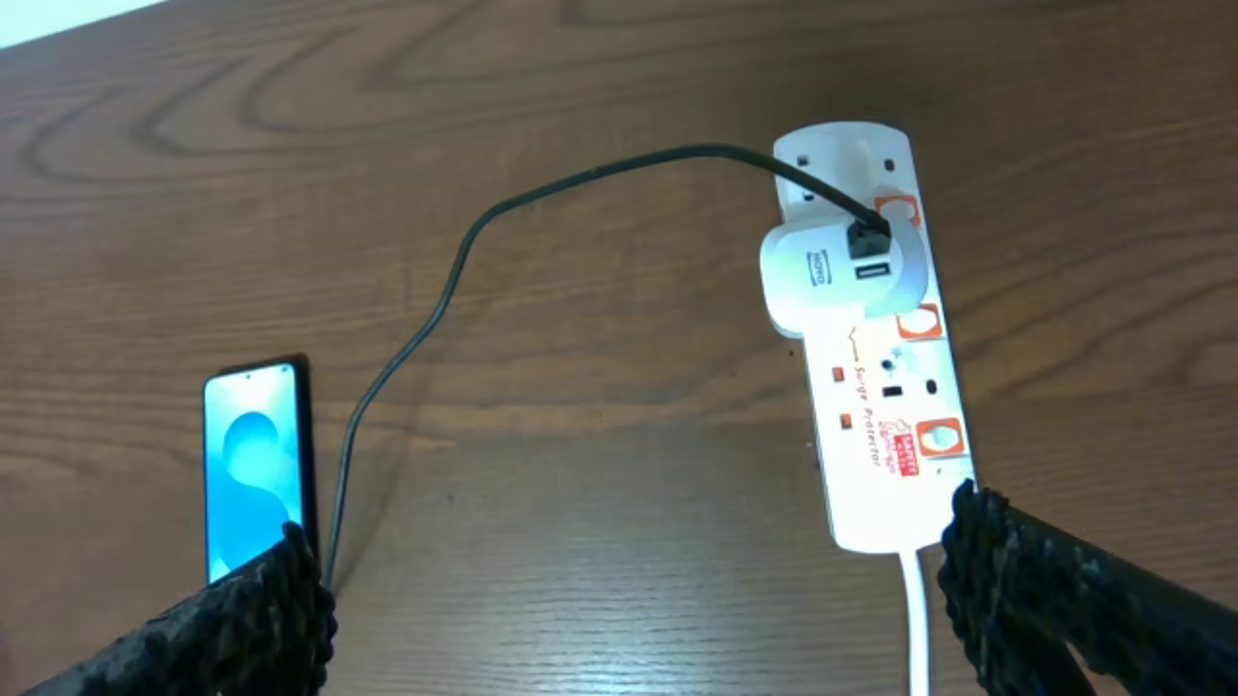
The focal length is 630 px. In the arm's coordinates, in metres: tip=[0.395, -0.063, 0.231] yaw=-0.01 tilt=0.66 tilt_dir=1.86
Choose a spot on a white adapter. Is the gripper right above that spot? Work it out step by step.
White adapter: at (823, 271)
Spot straight below the gripper: (718, 500)
Offset right in the image ≈ 0.051 m
Offset up in the image ≈ 0.101 m
Image right, in the arm's axes = (cos(yaw), sin(yaw)) = (cos(-0.01), sin(-0.01)) = (1.000, -0.010)
Image up, in the arm's axes = (-sin(yaw), cos(yaw)) = (0.010, 1.000)
Move = offset right · image right + offset up · image up = 0.051 · (1.000, -0.010) + 0.101 · (0.010, 1.000) = (0.052, 0.100) m
New position = tip + move = (0.395, -0.063) + (0.052, 0.100) = (0.447, 0.037) m
Distance to move = √(0.052² + 0.100²) = 0.113 m
Lined up (within 0.02 m)? 0.113 ≥ 0.02, so no
